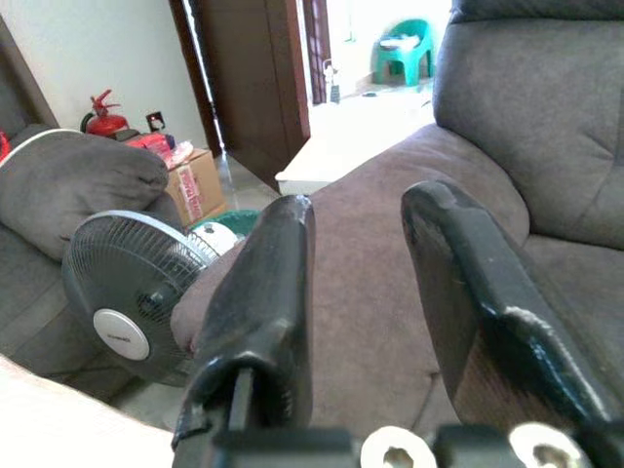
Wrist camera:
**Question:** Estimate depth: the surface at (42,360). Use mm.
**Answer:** Depth: 701 mm.

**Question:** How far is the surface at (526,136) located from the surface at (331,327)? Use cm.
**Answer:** Around 46.8 cm.

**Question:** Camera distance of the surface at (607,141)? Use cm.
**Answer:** About 57.5 cm.

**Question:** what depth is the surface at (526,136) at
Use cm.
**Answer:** 62.3 cm.

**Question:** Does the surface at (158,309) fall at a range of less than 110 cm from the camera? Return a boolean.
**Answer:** True

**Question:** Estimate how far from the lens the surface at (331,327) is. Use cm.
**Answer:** Estimated at 38.3 cm.

